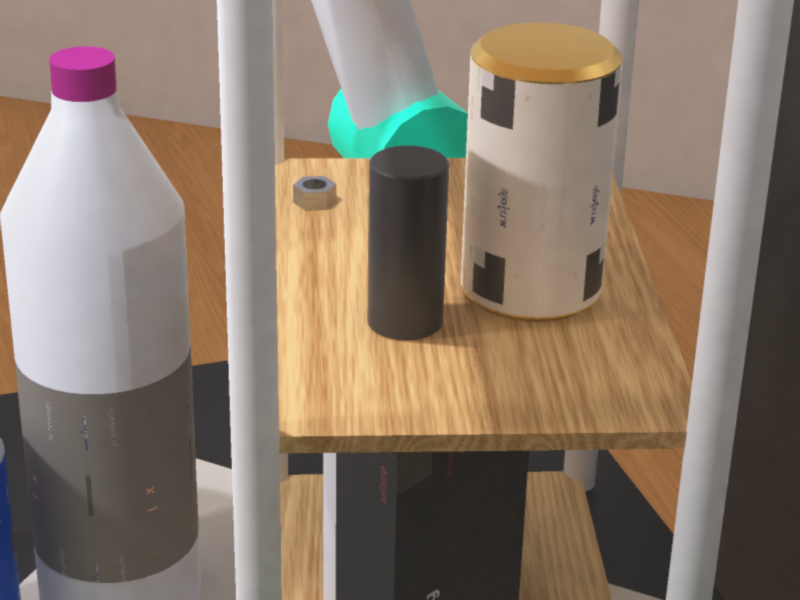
Which sits further from the lens, the cylinder at <407, 241> or the nut at <314, 193>?
Answer: The nut
Which sits further from the lens, the bottle at <102, 349> or point <707, 97>?
Answer: Point <707, 97>
Which sits further from the lens, point <742, 182> or point <206, 499>?
Answer: Point <206, 499>
Which sits further from the lens, point <134, 543> or point <395, 477>?
Answer: Point <134, 543>
Which sits further from the lens, point <449, 232> or point <268, 499>?
Answer: Point <449, 232>
